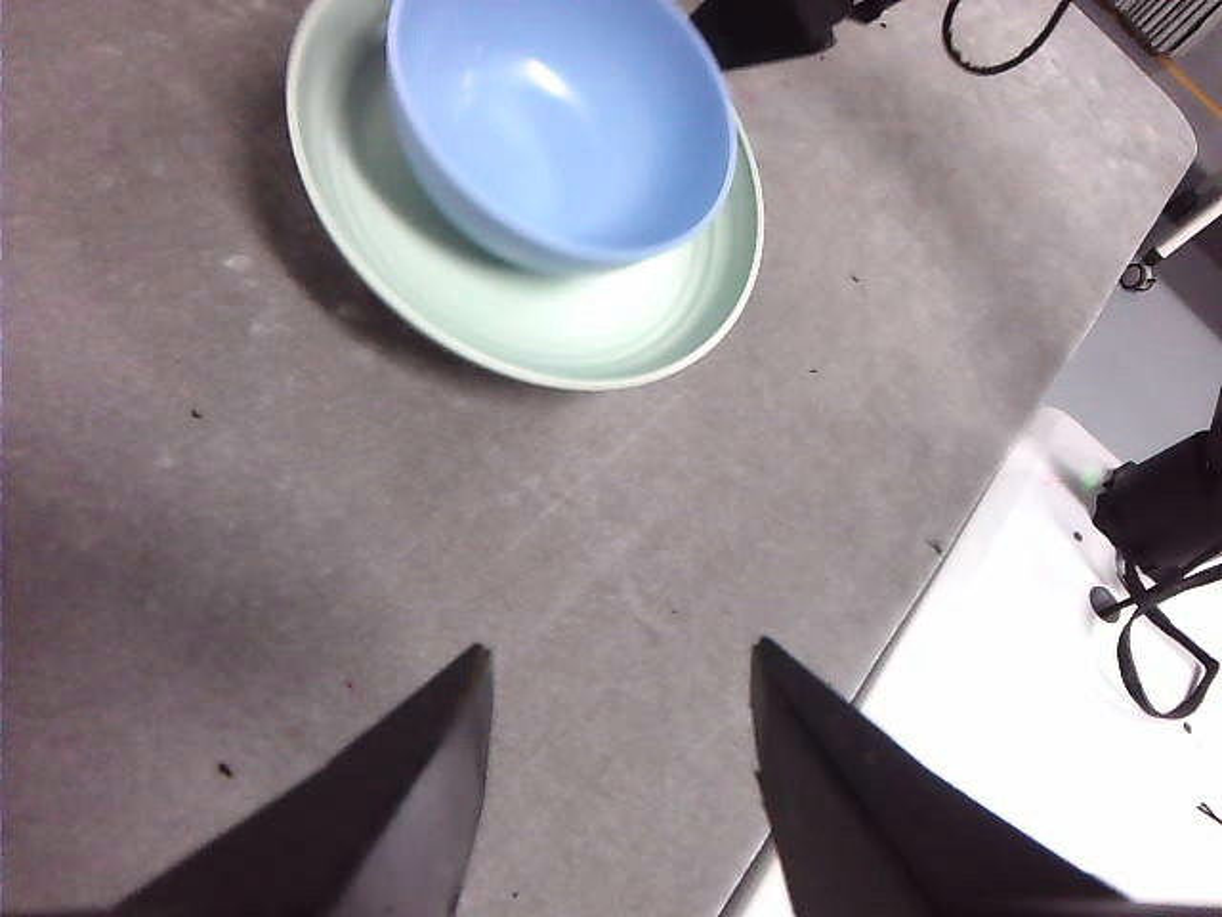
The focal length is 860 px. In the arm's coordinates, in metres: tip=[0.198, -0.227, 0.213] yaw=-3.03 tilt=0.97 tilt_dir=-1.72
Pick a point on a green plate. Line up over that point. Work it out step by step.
Green plate: at (617, 329)
Going straight down, the gripper lands at: (419, 862)
Offset right in the picture ≈ 0.062 m
Offset up in the picture ≈ 0.225 m
Picture right, in the arm's axes = (cos(yaw), sin(yaw)) = (cos(-3.03), sin(-3.03)) = (-0.994, -0.111)
Picture up, in the arm's axes = (-sin(yaw), cos(yaw)) = (0.111, -0.994)
Move = offset right × picture right + offset up × picture up = 0.062 × (-0.994, -0.111) + 0.225 × (0.111, -0.994) = (-0.037, -0.231) m
Target = tip + move = (0.198, -0.227) + (-0.037, -0.231) = (0.161, -0.458) m
Distance to move = √((-0.037)² + (-0.231)²) = 0.234 m
Lined up before the move (within 0.02 m)? 0.234 ≥ 0.02, so no
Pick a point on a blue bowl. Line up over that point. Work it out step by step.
Blue bowl: at (566, 125)
Going straight down, the gripper lands at: (419, 862)
Offset right in the picture ≈ 0.025 m
Offset up in the picture ≈ 0.316 m
Picture right, in the arm's axes = (cos(yaw), sin(yaw)) = (cos(-3.03), sin(-3.03)) = (-0.994, -0.111)
Picture up, in the arm's axes = (-sin(yaw), cos(yaw)) = (0.111, -0.994)
Move = offset right × picture right + offset up × picture up = 0.025 × (-0.994, -0.111) + 0.316 × (0.111, -0.994) = (0.010, -0.317) m
Target = tip + move = (0.198, -0.227) + (0.010, -0.317) = (0.208, -0.544) m
Distance to move = √(0.010² + (-0.317)²) = 0.317 m
Lined up before the move (within 0.02 m)? 0.317 ≥ 0.02, so no
